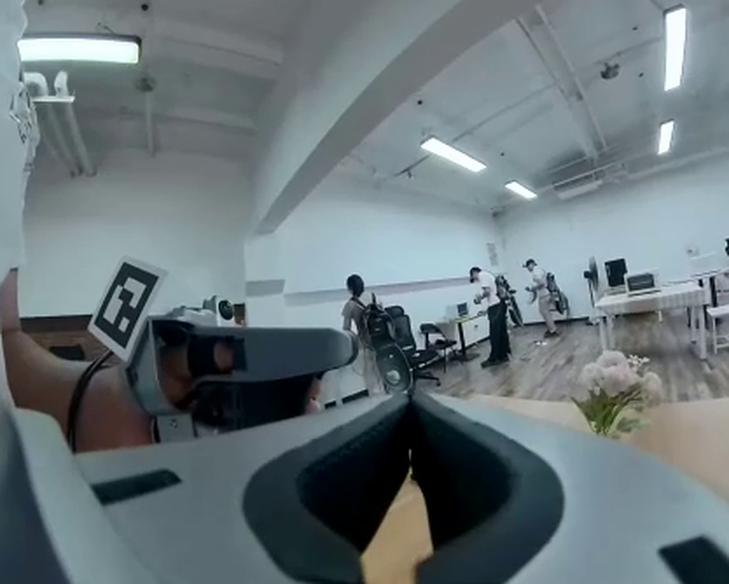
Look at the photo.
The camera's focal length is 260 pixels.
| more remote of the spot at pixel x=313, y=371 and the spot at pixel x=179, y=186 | The spot at pixel x=179, y=186 |
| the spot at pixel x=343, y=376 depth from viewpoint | 3.28 m |
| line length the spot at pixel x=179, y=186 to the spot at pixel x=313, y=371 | 3.20 m |
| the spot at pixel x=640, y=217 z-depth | 3.23 m |
